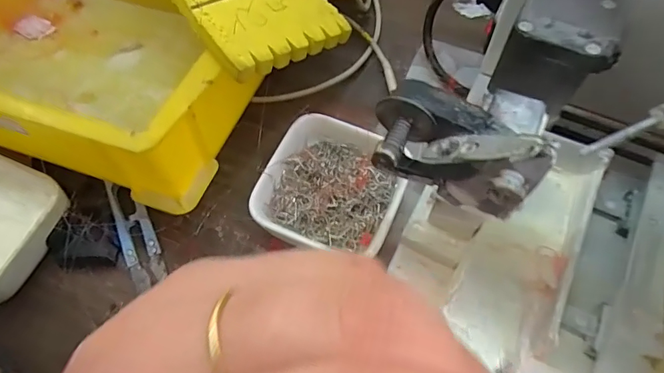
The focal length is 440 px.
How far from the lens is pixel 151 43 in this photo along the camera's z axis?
1.130 ft

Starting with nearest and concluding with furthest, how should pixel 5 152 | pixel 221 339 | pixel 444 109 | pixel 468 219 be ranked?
pixel 221 339
pixel 444 109
pixel 468 219
pixel 5 152

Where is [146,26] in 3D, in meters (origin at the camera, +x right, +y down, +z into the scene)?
(-0.146, -0.126, 0.351)

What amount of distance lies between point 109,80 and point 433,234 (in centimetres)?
25.7

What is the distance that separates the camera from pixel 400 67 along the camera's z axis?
33.8 cm

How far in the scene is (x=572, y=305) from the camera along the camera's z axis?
9.16 inches

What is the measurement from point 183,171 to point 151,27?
156 mm

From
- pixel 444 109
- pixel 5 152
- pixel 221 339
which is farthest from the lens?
pixel 5 152

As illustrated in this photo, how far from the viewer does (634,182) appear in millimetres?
257

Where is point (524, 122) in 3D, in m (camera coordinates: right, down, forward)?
(0.072, -0.024, 0.166)

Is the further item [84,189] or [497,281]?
[84,189]

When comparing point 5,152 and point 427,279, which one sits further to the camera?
point 5,152

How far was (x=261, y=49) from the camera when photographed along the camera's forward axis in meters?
0.23

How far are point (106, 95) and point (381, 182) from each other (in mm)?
212

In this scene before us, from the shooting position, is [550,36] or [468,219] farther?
[468,219]

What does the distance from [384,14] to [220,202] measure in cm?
20.1

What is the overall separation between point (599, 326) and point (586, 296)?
0.02 meters

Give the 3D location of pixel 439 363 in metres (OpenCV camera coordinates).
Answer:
(0.020, 0.032, 0.081)

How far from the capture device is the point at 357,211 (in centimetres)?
26.7

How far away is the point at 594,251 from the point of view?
24.8cm

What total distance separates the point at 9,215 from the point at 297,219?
0.19 m

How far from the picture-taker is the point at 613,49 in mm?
199

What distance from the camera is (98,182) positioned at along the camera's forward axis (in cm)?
29.7
